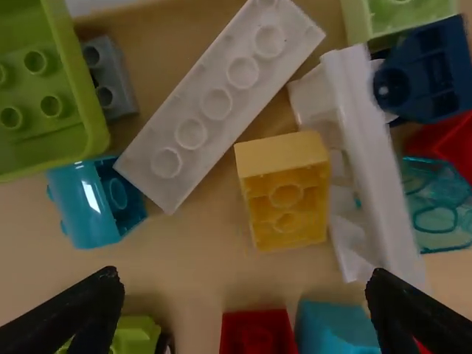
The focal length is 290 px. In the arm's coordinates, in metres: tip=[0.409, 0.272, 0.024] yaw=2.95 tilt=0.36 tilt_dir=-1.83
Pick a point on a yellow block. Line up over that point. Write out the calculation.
Yellow block: pixel (284, 190)
Spot straight below the gripper: (241, 242)
Error right in the picture ≈ 0.016 m
Error up in the picture ≈ 0.030 m
Picture right, in the arm's axes = (cos(yaw), sin(yaw)) = (cos(2.95), sin(2.95)) = (-0.982, 0.190)
Picture up, in the arm's axes = (-sin(yaw), cos(yaw)) = (-0.190, -0.982)
Move = error right × picture right + error up × picture up = 0.016 × (-0.982, 0.190) + 0.030 × (-0.190, -0.982) = (-0.021, -0.026) m
New position = tip + move = (0.409, 0.272) + (-0.021, -0.026) = (0.388, 0.246) m
Length of the move = √((-0.021)² + (-0.026)²) = 0.033 m
Lined up before moving (within 0.02 m)? 0.033 ≥ 0.02, so no
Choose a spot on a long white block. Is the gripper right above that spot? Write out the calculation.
Long white block: pixel (217, 97)
Spot straight below the gripper: (241, 242)
Error right in the picture ≈ -0.010 m
Error up in the picture ≈ 0.065 m
Picture right, in the arm's axes = (cos(yaw), sin(yaw)) = (cos(2.95), sin(2.95)) = (-0.982, 0.190)
Picture up, in the arm's axes = (-sin(yaw), cos(yaw)) = (-0.190, -0.982)
Move = error right × picture right + error up × picture up = -0.010 × (-0.982, 0.190) + 0.065 × (-0.190, -0.982) = (-0.003, -0.066) m
New position = tip + move = (0.409, 0.272) + (-0.003, -0.066) = (0.406, 0.206) m
Length of the move = √((-0.003)² + (-0.066)²) = 0.066 m
Lined up (within 0.02 m)? 0.066 ≥ 0.02, so no
